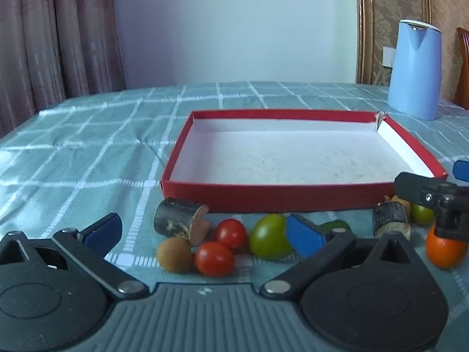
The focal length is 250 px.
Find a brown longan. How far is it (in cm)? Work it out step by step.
Pixel: (176, 255)
Opposite edges: (156, 254), (194, 254)
Span in the image = 194 - 156 = 38 px
Real span ≈ 2.6 cm
Depth = focal length * real span / span in the image = 250 * 2.6 / 38 = 17.1 cm
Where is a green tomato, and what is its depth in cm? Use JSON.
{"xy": [269, 241], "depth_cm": 16.2}
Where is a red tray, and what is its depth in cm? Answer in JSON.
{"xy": [279, 200], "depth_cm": 21.0}
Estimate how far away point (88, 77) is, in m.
1.14
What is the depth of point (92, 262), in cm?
7.0
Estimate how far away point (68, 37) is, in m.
0.87
